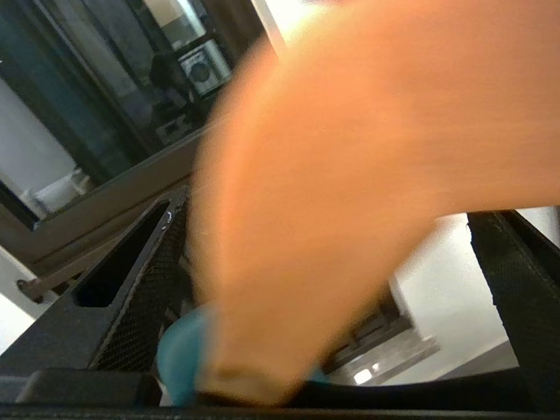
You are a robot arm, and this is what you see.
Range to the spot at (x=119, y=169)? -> 93.8 centimeters
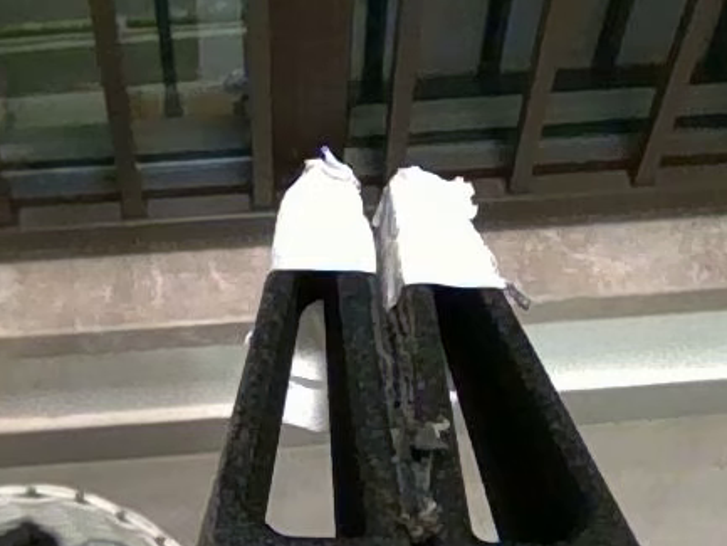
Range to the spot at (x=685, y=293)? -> 111.8 centimeters
